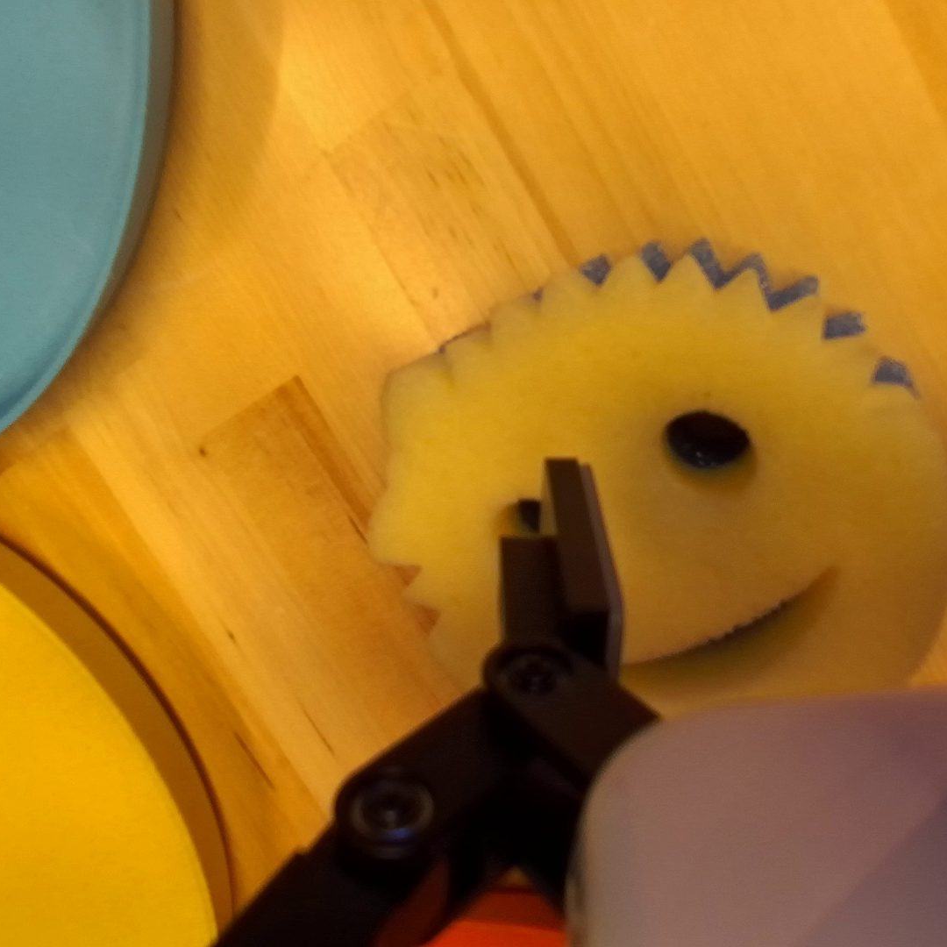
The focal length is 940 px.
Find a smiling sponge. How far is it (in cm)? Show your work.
Position in the image: (678, 373)
Edges: (373, 515), (939, 443)
Size in pixels = √((939 - 373)² + (515 - 443)²) = 571 px
True size ≈ 10.3 cm
Distance = focal length · true size / size in pixels = 940 · 10.3 / 571 = 17.0 cm
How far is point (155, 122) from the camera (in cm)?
20.5
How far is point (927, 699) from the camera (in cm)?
7.8
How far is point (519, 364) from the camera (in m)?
0.169
